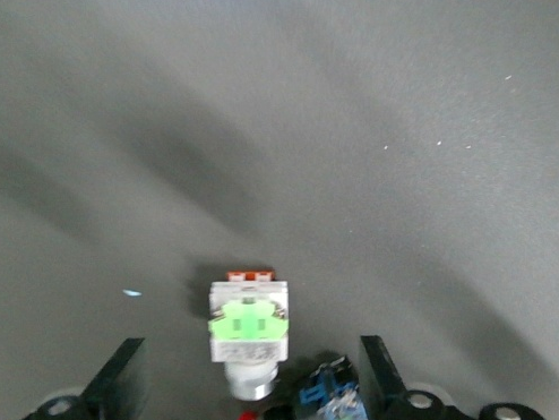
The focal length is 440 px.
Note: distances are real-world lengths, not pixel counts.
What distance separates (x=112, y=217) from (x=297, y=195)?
0.09 metres

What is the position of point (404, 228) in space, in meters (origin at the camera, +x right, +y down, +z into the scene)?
(0.063, 0.009, 0.222)

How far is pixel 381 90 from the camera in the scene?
192mm

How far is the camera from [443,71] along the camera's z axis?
0.622ft

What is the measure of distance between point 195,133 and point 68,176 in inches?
2.52

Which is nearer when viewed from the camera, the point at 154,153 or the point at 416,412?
the point at 416,412

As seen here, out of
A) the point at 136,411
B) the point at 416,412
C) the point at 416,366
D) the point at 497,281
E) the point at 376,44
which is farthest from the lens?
the point at 416,366

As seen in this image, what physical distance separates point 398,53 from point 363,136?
0.04 metres

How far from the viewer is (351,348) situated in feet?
0.83

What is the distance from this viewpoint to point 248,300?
0.21 m

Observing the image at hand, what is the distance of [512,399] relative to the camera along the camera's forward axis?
275 millimetres

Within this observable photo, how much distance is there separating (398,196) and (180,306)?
12.9 cm

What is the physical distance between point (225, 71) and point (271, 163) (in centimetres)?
4.6

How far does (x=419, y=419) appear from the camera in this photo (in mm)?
103

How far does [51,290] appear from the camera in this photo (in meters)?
0.23

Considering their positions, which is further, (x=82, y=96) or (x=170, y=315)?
(x=170, y=315)

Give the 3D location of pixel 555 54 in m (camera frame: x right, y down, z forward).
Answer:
(0.120, -0.067, 0.187)

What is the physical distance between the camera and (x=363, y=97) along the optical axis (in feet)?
0.64

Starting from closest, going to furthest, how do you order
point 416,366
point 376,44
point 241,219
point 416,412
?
point 416,412 → point 376,44 → point 241,219 → point 416,366

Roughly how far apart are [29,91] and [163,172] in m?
0.07

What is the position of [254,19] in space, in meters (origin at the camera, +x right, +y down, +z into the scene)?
(-0.010, -0.078, 0.179)

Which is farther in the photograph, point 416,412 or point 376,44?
point 376,44

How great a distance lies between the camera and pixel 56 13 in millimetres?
176
